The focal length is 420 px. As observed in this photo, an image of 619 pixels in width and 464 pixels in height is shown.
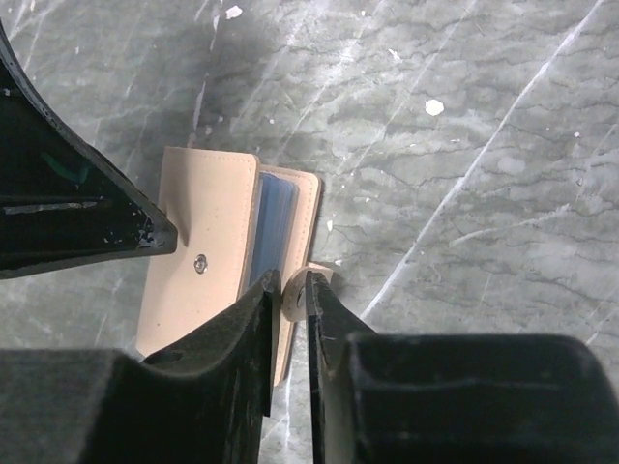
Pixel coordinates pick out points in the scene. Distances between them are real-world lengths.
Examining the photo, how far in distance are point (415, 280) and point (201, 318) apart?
0.317ft

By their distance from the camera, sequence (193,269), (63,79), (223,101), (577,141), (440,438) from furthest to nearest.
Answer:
(63,79) > (223,101) > (193,269) > (577,141) > (440,438)

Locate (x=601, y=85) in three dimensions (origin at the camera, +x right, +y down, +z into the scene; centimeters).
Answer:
(11.1, -5.6, 15.8)

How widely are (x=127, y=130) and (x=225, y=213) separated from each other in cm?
10.0

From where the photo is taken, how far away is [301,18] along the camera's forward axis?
19.8 centimetres

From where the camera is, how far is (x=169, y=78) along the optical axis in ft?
0.737

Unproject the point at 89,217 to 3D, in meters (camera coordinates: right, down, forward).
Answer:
(-0.087, -0.006, 0.165)

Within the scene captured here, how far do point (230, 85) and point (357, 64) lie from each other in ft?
0.216

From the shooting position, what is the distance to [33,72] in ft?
0.852

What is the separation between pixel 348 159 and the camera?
19.2cm

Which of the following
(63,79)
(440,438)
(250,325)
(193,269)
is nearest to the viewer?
(440,438)

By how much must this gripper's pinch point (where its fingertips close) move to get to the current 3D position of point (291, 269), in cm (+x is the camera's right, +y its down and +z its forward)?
(-0.3, 0.0, 4.9)

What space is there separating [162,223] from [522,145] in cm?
15.5

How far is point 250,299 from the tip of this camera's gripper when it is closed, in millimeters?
37

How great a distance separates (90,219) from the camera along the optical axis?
0.543 ft

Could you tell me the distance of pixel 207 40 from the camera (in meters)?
0.216

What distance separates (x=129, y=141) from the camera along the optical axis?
0.235m

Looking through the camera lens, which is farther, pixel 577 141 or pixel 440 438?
pixel 577 141

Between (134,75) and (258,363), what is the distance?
0.669 feet

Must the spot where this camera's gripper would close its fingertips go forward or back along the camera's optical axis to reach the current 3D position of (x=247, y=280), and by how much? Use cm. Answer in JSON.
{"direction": "forward", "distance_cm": 3.3}

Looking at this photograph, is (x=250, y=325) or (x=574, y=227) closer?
(x=250, y=325)

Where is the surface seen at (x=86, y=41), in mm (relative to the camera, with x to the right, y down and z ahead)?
(-131, -112, 244)

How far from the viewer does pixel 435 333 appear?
0.616 feet

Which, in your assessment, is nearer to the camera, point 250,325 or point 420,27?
point 250,325

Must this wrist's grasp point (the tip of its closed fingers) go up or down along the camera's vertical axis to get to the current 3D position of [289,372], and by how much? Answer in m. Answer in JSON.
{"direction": "down", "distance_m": 0.051}

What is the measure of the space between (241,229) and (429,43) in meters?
0.113

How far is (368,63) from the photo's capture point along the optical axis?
0.616ft
